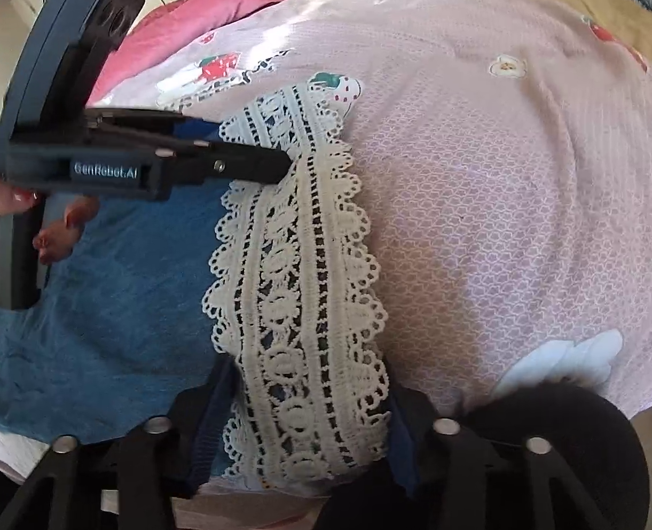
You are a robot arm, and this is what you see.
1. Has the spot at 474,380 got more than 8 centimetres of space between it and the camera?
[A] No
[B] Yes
B
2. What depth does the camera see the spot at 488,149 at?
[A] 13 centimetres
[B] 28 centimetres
A
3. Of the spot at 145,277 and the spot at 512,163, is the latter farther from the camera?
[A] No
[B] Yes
A
